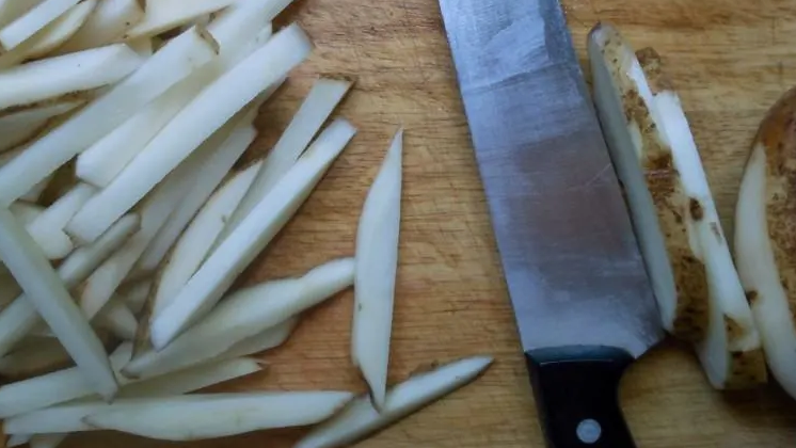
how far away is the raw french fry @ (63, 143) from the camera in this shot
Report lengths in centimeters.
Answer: I'd say 41.3 centimeters.
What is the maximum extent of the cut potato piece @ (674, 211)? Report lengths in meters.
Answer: Estimated 0.115 meters.
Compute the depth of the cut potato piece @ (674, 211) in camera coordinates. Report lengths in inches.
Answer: About 16.0 inches from the camera.
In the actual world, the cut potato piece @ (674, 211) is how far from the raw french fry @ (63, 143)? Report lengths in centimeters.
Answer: About 18.4 centimeters.
